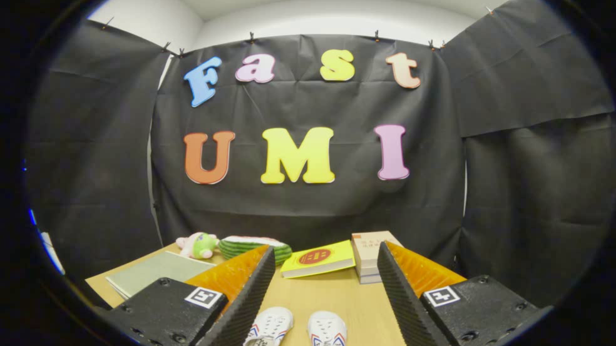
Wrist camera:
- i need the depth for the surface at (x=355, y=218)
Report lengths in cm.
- 95.8 centimeters
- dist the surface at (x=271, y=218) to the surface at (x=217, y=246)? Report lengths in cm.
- 31.1 centimeters
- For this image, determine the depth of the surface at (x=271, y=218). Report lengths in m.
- 0.949 meters
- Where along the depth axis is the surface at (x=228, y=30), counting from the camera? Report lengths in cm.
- 107.8 centimeters
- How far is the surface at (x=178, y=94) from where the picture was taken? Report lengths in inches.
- 38.5 inches
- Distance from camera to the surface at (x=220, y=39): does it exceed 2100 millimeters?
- No
